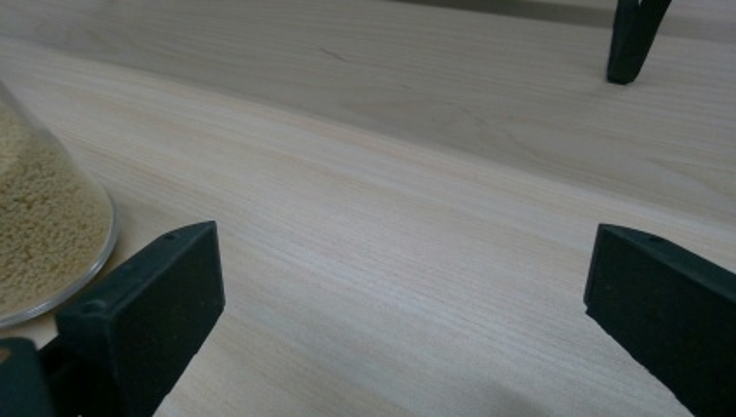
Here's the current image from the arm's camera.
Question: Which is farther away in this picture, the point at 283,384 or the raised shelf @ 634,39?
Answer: the raised shelf @ 634,39

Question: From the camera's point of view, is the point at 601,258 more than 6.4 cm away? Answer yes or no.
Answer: yes

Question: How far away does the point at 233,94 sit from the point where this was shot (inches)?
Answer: 12.1 in

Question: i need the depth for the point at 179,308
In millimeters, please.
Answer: 72 mm

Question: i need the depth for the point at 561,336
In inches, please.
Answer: 6.2 in

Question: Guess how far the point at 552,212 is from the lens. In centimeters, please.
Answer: 20.4 cm

